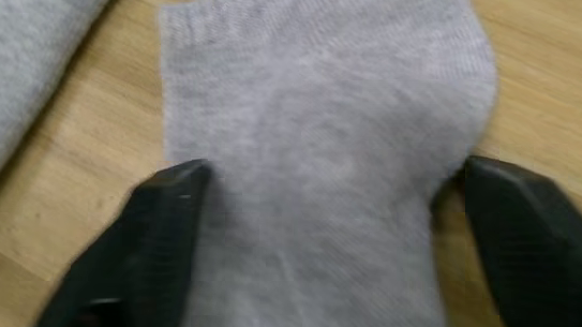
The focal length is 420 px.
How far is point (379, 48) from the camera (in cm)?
10.8
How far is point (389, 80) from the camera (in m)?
0.104
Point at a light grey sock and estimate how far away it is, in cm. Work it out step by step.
Position in the image: (330, 83)
Endpoints: (166, 150), (469, 150)
Size in pixels = 469 − 166 = 303 px
Actual size ≈ 7.7 cm
Depth = focal length × actual size ÷ size in pixels = 420 × 7.7 ÷ 303 = 10.7 cm
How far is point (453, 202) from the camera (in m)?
0.101
